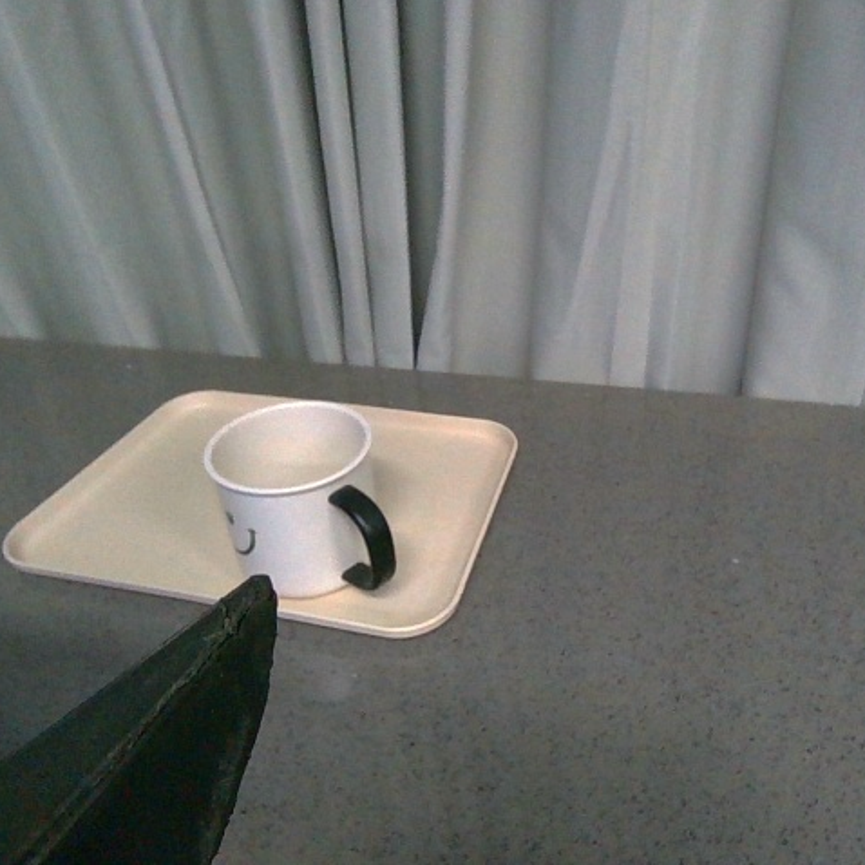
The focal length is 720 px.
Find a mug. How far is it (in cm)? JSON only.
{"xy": [288, 465], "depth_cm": 46.1}
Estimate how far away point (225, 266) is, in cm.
66.2
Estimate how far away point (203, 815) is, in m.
0.081
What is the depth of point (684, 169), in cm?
53.5
